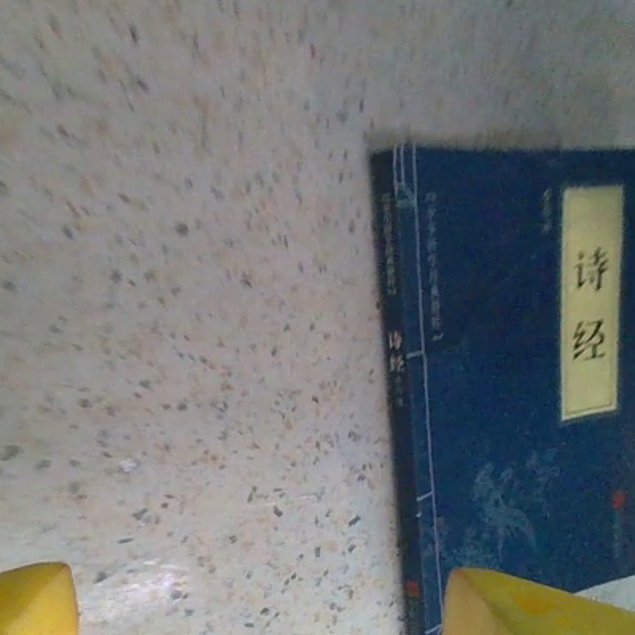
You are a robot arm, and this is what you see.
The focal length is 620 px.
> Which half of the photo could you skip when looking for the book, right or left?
left
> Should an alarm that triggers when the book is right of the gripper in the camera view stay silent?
no
